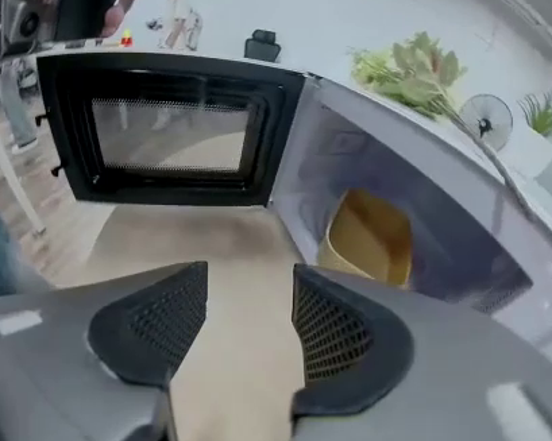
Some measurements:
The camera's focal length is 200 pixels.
Q: Give me the difference in range between the black-framed door seen at (165, 143) and the spot at (232, 95), the first being farther.
A: approx. 36 mm
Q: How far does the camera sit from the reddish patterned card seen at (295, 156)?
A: I'd need a view that shows the reddish patterned card, and this one doesn't.
